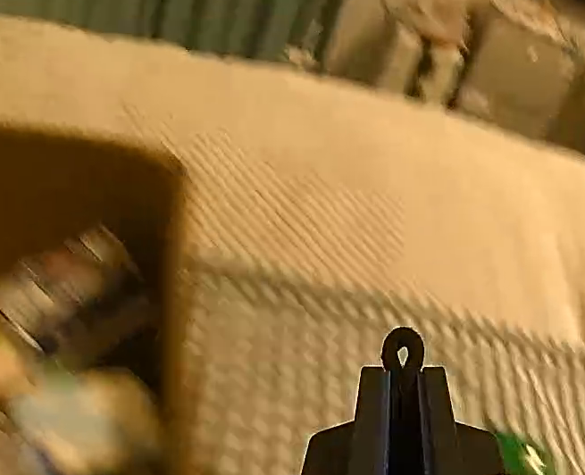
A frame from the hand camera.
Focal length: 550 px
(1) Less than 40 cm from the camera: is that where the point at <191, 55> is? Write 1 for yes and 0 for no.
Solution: 0
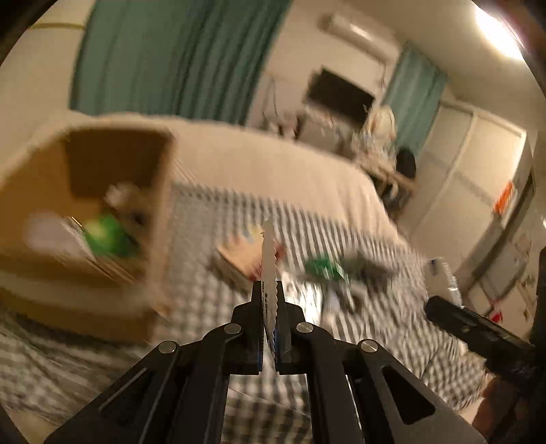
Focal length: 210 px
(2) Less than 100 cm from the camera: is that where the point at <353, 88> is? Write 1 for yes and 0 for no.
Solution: 0
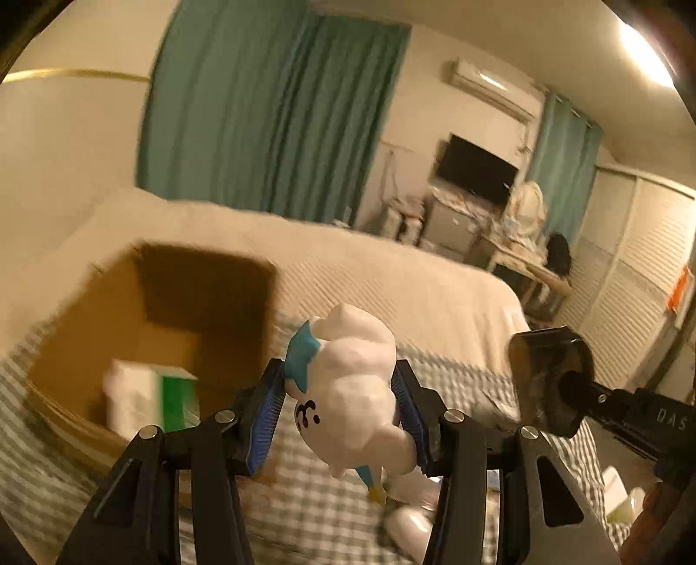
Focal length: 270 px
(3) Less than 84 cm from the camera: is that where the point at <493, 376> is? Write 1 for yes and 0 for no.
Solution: 1
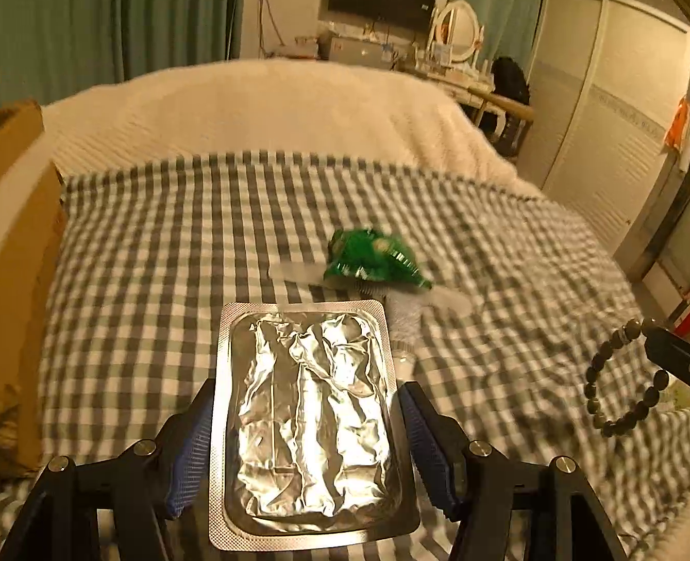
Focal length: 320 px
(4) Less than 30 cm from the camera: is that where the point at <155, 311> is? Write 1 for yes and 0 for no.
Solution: 1
